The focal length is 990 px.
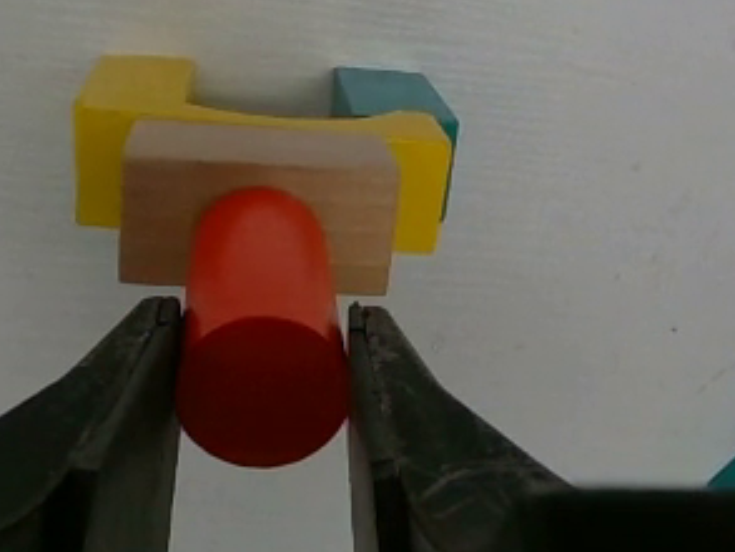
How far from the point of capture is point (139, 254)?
0.581 ft

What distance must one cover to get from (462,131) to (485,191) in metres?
0.020

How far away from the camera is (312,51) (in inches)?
10.34

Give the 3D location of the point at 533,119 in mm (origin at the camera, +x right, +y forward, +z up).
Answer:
(46, 279, 44)

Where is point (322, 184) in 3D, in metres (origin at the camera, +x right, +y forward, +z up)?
(-0.008, 0.177, 0.017)

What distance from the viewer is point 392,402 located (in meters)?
0.103

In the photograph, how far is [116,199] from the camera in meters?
0.213

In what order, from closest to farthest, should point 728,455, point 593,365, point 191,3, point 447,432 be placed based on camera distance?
point 447,432 < point 191,3 < point 593,365 < point 728,455

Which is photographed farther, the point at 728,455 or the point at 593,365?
the point at 728,455

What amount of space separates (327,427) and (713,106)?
19.3cm

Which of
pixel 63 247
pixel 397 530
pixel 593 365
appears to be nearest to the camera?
pixel 397 530

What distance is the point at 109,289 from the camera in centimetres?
28.5

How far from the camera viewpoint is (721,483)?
13.33 inches

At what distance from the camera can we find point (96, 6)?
9.85 inches

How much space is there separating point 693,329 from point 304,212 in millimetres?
182

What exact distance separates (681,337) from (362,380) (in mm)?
225

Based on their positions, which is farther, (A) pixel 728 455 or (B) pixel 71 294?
(A) pixel 728 455

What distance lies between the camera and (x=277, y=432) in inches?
5.39

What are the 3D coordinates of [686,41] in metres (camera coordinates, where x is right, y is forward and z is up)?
(0.088, 0.275, 0.065)

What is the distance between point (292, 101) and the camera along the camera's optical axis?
26.8 centimetres

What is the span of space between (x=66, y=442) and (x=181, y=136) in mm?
96

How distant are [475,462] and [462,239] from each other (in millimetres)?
207
